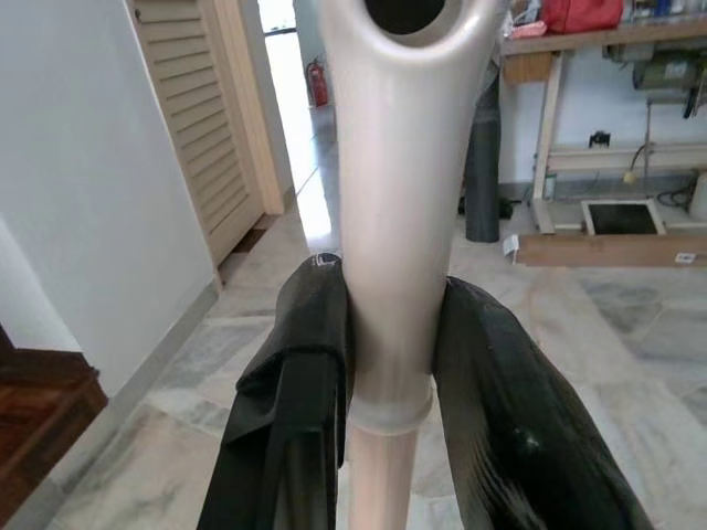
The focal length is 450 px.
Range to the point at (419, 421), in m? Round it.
Approximately 0.10 m.
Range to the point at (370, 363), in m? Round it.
Approximately 0.09 m.
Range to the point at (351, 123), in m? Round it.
Approximately 0.07 m.
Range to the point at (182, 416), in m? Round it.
Approximately 1.11 m.
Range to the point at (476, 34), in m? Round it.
Approximately 0.06 m.
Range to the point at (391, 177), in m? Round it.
Approximately 0.07 m.
